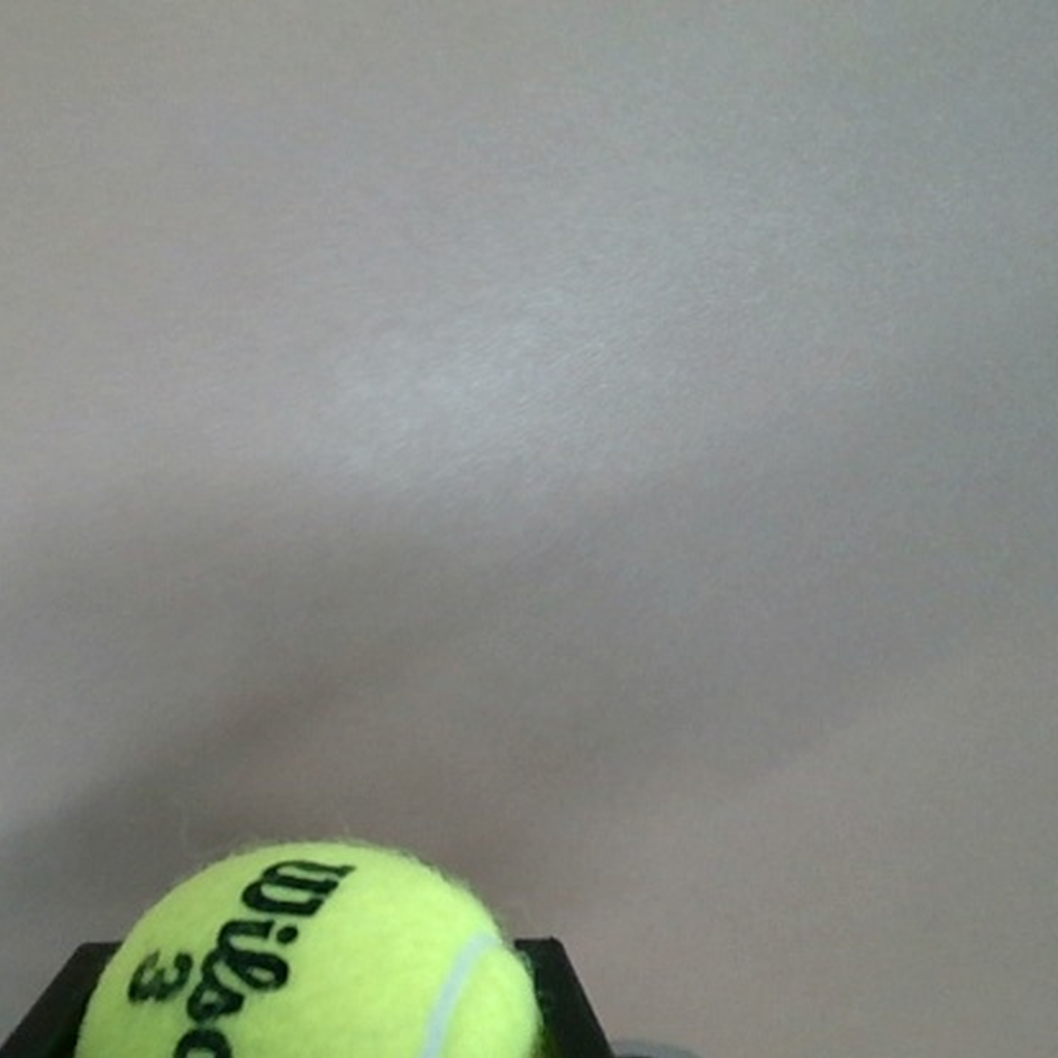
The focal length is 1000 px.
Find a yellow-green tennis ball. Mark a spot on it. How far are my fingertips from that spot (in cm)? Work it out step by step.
Where the fingertips would meet: at (320, 979), depth ≈ 16.4 cm
Yellow-green tennis ball: at (313, 1036), depth ≈ 11.1 cm
Forward = object depth − fingertip depth = 11.1 − 16.4 = -5.3 cm
Right of the fingertips ≈ 0.3 cm
Down from the fingertips ≈ -1.3 cm
Straight-line distance = √(forward² + right² + down²) = √((-5.3)² + 0.3² + (-1.3)²) = 5.5 cm
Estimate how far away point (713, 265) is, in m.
0.234
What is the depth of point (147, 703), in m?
0.242
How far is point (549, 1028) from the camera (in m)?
0.129
